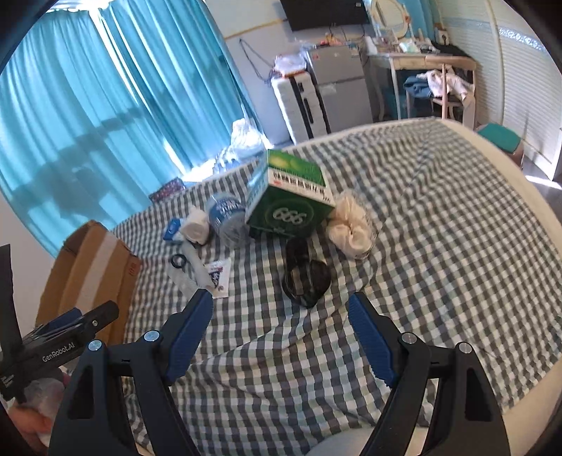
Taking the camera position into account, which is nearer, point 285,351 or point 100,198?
point 285,351

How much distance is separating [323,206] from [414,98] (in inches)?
67.74

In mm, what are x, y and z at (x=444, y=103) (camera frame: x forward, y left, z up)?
(919, -1046, 817)

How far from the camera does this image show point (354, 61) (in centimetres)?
120.0

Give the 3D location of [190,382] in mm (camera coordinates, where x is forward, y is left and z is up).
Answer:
(210, 118, -199)

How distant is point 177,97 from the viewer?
1.594 metres

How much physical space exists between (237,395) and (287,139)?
6.825ft

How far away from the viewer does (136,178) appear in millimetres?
1429

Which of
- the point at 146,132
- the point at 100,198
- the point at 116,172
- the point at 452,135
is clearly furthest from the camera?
the point at 146,132

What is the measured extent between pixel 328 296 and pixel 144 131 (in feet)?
6.780

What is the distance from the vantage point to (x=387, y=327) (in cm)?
7.2

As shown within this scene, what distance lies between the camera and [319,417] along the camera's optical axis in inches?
5.94

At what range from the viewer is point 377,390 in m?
0.147

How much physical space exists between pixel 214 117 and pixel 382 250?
205.1 cm

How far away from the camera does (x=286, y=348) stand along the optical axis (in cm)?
21.3

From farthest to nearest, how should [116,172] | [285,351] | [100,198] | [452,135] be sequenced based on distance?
[116,172] > [100,198] > [452,135] > [285,351]

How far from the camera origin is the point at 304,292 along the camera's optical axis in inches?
10.11

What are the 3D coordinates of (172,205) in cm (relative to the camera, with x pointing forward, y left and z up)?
(45.6, 25.1, 5.3)

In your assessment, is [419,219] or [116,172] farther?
[116,172]

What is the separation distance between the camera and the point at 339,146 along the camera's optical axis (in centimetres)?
39.0

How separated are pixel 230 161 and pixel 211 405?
5.346 ft

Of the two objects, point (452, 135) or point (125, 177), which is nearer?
point (452, 135)

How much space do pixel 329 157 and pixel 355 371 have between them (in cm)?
32.9
